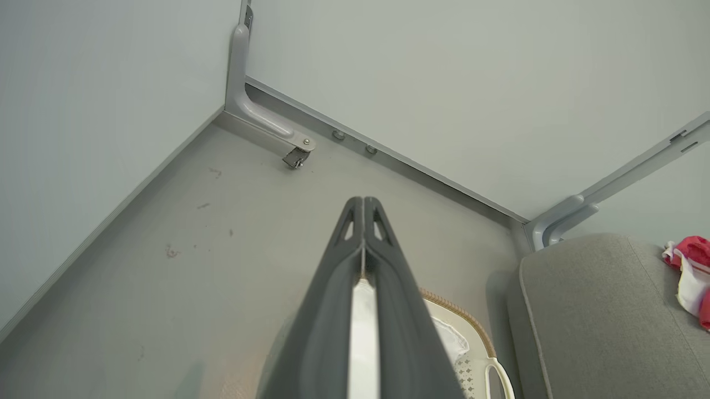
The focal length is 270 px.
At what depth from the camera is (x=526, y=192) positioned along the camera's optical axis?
0.78 m

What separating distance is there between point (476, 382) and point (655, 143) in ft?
2.31

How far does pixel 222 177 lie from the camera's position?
0.57 metres

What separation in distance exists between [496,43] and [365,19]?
26.5cm

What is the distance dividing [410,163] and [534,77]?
13.77 inches

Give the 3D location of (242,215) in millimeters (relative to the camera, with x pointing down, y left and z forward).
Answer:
(53, 228, 540)

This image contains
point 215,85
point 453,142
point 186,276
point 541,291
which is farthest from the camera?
point 453,142

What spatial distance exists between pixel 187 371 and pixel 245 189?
334 mm

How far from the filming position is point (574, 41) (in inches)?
19.76

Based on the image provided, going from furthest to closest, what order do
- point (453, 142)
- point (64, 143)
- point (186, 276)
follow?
point (453, 142)
point (186, 276)
point (64, 143)

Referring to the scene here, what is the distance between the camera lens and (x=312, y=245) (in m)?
0.57

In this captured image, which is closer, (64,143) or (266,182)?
(64,143)

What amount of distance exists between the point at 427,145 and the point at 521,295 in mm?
418

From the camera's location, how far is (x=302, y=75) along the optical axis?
644 mm

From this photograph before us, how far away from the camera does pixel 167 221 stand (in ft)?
1.55

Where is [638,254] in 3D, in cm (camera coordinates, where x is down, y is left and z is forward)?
(11.9, -51.1, 46.5)

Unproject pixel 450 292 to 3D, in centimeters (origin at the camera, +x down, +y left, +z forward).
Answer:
(25.1, -22.7, 64.6)

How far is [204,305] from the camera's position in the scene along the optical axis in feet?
1.39

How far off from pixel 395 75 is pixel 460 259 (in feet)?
1.66

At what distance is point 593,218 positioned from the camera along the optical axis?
0.81 m

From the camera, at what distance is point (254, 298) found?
460 mm

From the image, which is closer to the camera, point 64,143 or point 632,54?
point 64,143

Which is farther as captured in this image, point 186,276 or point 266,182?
point 266,182
